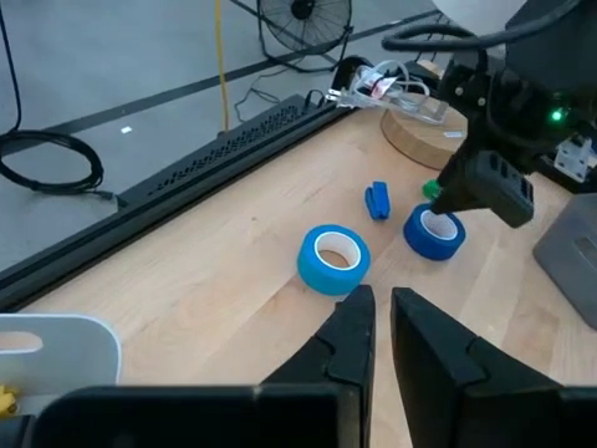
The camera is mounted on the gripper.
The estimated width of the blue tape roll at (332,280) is 0.059m.
